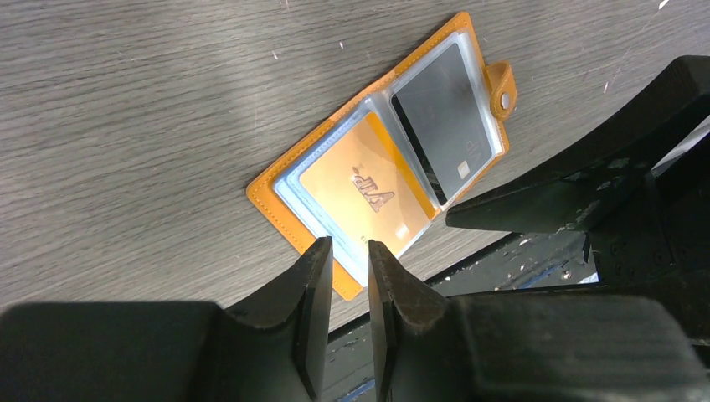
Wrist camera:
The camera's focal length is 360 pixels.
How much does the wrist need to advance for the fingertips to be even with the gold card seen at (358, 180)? 5.5 cm
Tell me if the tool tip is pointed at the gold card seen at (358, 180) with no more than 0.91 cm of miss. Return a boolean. False
